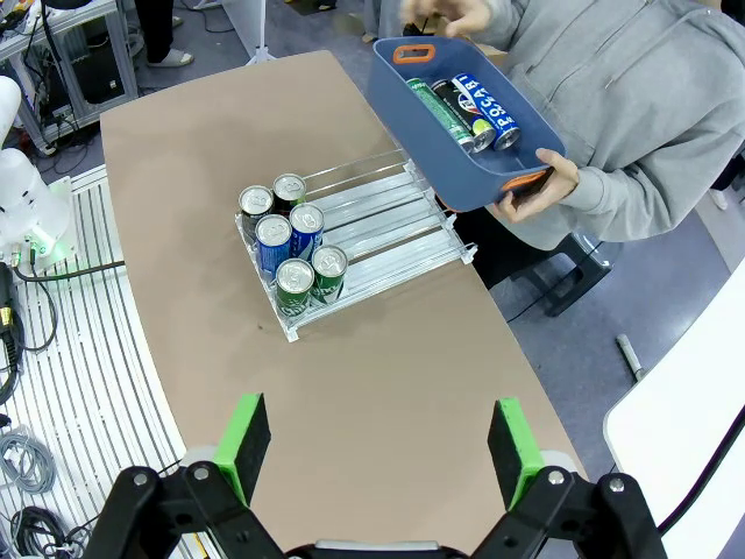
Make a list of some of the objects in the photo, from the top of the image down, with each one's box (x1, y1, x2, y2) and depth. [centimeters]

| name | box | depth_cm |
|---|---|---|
| blue soda can | [452, 73, 520, 150] | 56.4 |
| green soda can | [406, 78, 475, 153] | 53.6 |
| metal can rack | [235, 149, 477, 342] | 78.1 |
| white table | [0, 165, 185, 542] | 68.2 |
| black soda can | [239, 185, 274, 241] | 61.1 |
| blue soda can | [290, 203, 324, 262] | 59.6 |
| blue soda can | [256, 214, 291, 281] | 57.9 |
| black stool | [511, 232, 613, 317] | 148.4 |
| green soda can | [311, 246, 348, 304] | 57.9 |
| green soda can | [276, 259, 314, 318] | 55.9 |
| white table | [604, 264, 745, 559] | 74.2 |

